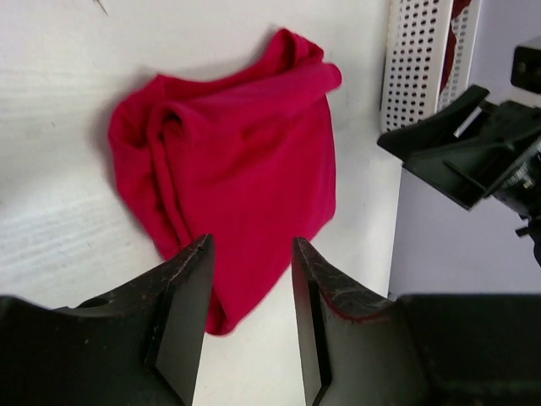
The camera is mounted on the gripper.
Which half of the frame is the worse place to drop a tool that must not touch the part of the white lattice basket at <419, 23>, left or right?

Right.

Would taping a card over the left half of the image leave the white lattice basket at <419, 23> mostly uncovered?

Yes.

